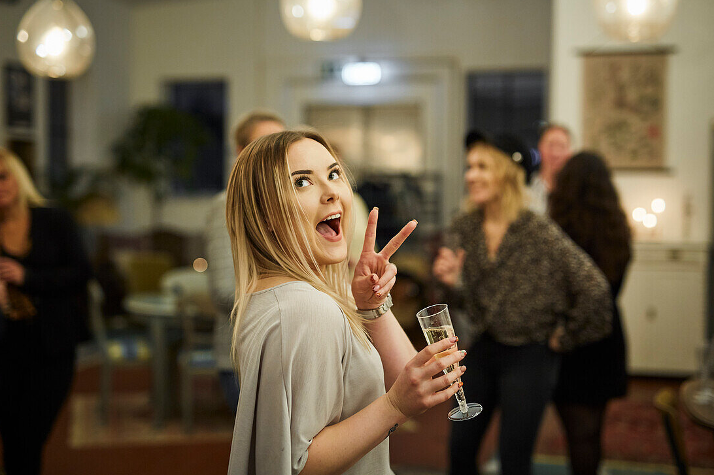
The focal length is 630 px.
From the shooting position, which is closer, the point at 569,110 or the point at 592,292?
the point at 592,292

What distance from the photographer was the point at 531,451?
6.09 ft

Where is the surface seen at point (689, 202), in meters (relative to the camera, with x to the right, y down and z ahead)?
(2.32, -0.24, 4.41)

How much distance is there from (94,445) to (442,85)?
17.8 feet

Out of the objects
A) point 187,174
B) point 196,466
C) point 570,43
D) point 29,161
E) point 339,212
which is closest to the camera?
point 339,212

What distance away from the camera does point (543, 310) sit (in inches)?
71.7

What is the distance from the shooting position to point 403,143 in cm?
751

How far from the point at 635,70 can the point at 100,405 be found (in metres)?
4.43

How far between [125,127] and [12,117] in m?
1.90

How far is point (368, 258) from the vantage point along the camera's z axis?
37.8 inches

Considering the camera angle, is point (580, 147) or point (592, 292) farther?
point (580, 147)

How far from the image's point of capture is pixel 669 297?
4.46m

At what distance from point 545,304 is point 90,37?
1.90 m

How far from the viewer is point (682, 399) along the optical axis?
75.7 inches

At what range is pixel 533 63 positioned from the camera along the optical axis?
7.06 meters

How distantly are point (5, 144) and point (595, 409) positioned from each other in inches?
219

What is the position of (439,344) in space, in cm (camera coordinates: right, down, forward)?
(11, 14, 83)

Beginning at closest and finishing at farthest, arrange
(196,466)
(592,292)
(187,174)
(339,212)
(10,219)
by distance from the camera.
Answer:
(339,212)
(592,292)
(10,219)
(196,466)
(187,174)

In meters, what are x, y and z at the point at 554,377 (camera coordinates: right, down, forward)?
(0.60, 0.42, 1.90)

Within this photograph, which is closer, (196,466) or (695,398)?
(695,398)

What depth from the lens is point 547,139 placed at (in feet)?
10.9

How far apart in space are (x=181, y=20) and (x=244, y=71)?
41.4 inches

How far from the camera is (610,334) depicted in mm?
2081
